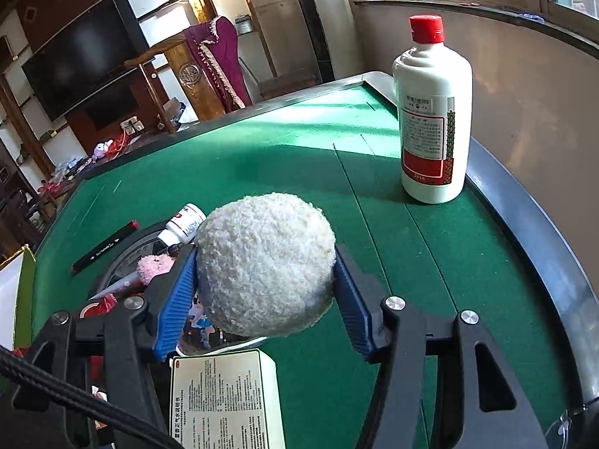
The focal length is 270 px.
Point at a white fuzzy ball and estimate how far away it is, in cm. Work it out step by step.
Location: (265, 252)
Edges: (197, 264), (333, 264)
Size in pixels = 333 - 197 = 136 px
True size ~ 5.6 cm
Depth = focal length * true size / size in pixels = 270 * 5.6 / 136 = 11.1 cm
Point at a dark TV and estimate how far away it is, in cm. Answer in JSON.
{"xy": [86, 57], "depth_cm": 166.4}
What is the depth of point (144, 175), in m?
0.56
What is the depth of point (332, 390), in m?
0.16
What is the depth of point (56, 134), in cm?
210.4
